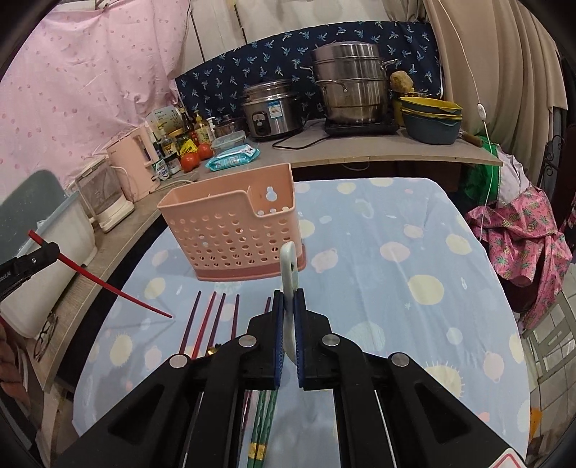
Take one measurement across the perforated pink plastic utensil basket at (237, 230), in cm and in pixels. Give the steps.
Actual size: about 16.1 cm
Edges: (222, 175), (242, 280)
Size in pixels = sqrt((242 - 222)^2 + (280 - 175)^2) = 107 px
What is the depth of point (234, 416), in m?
0.04
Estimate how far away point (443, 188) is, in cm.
67.7
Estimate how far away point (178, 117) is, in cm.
106.1
